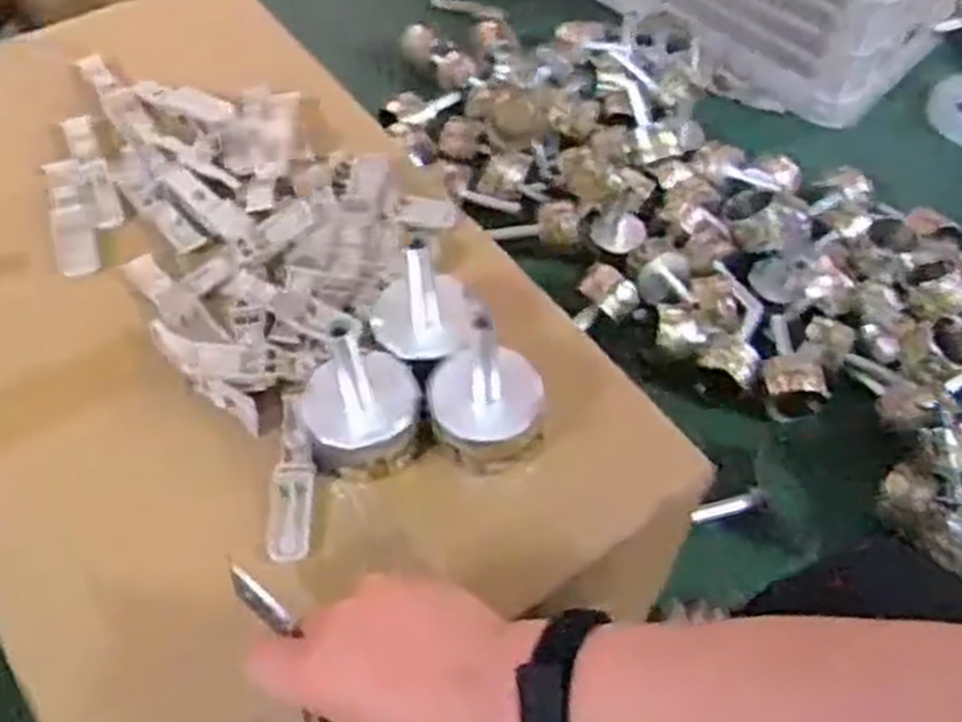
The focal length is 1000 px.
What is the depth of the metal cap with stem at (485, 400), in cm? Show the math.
Endpoints: (444, 360), (532, 447)
Actual size ≈ 6.8 cm
Size in pixels = √((532 - 444)² + (447 - 360)²) = 124 px
Depth = focal length · actual size / size in pixels = 1000 · 6.8 / 124 = 54.8 cm
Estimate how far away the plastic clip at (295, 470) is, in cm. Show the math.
Endpoints: (297, 396), (283, 564)
Actual size ≈ 9.3 cm
Size in pixels = √((297 - 283)² + (564 - 396)²) = 169 px
Depth = focal length · actual size / size in pixels = 1000 · 9.3 / 169 = 55.0 cm
